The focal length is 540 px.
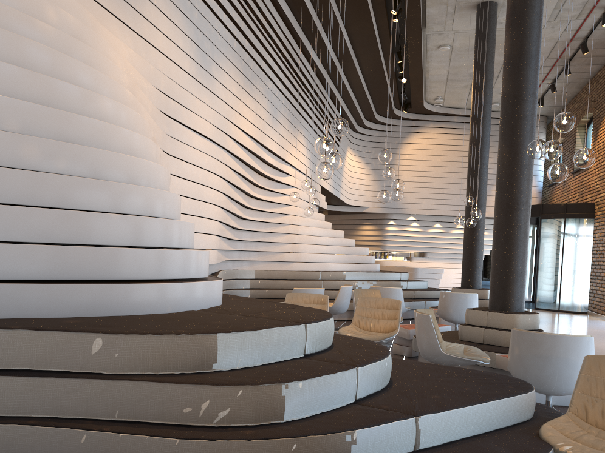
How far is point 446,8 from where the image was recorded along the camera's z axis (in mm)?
10678

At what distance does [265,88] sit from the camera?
328 inches

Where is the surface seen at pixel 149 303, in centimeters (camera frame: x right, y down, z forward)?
(-80, 40, 276)

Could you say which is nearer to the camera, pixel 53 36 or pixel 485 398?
pixel 485 398

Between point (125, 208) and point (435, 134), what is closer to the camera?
point (125, 208)

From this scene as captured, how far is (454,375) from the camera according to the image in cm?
320

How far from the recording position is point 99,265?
2.75 metres

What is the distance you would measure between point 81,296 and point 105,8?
2.68 m

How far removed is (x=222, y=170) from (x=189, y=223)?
337cm

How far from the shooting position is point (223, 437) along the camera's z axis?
1.97 meters

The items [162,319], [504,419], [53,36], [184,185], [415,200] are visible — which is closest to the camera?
[162,319]

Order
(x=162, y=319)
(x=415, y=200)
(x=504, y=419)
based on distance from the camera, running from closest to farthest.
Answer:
(x=162, y=319)
(x=504, y=419)
(x=415, y=200)

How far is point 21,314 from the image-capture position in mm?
2412

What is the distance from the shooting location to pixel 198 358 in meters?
2.22

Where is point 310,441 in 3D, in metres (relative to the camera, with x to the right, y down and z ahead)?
(0.03, 0.85, 2.03)

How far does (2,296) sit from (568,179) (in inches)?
659

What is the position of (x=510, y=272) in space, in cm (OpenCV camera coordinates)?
(225, 50, 580)

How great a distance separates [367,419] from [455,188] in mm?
16788

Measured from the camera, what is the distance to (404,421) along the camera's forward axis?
230 cm

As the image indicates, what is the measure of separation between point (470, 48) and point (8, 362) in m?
12.8

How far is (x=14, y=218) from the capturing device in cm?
255

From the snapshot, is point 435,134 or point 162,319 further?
point 435,134

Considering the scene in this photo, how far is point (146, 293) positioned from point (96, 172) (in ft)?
2.49
